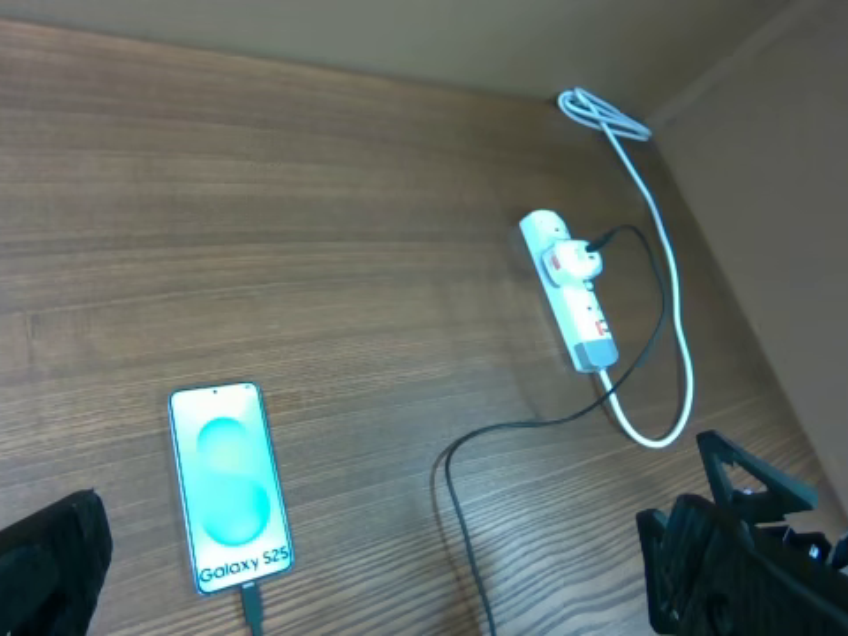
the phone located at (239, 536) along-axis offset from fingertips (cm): 22.9
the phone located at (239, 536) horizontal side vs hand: left
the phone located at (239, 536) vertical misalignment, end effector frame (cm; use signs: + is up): -24.8
